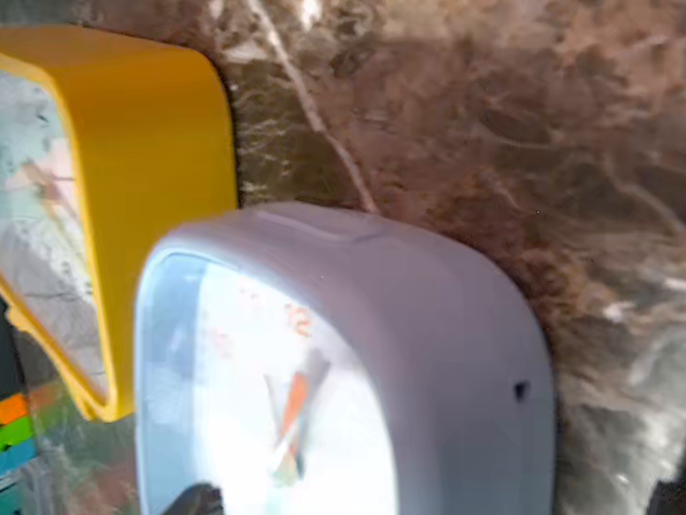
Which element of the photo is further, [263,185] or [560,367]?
[263,185]

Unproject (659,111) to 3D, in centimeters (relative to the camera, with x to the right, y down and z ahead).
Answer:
(4.7, -2.0, 8.1)

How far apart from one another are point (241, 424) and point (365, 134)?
0.073 metres

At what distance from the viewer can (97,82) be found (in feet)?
0.510

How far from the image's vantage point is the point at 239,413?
6.13 inches

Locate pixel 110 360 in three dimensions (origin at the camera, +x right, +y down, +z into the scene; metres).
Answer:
(-0.060, 0.024, 0.174)

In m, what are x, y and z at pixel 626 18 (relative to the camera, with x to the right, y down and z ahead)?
(0.042, -0.033, 0.080)

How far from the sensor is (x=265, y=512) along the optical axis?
0.505 ft

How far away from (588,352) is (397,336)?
1.43 inches

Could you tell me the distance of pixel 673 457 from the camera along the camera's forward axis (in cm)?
9.7

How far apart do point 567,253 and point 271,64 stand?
90 mm

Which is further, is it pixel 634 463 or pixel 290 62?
pixel 290 62

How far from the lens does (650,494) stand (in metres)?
0.103

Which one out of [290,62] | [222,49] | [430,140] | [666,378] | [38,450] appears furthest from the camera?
[38,450]

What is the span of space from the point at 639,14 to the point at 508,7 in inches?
0.92

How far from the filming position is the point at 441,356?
0.097 metres

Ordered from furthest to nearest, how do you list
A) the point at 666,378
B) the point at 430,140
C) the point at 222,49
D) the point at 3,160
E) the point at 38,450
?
1. the point at 38,450
2. the point at 3,160
3. the point at 222,49
4. the point at 430,140
5. the point at 666,378

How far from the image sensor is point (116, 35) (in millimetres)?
206

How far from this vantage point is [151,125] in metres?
0.159

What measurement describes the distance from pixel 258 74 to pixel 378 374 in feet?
0.309

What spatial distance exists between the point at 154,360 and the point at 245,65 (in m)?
0.073

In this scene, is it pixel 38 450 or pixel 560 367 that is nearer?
pixel 560 367

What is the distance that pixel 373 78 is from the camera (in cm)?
12.5
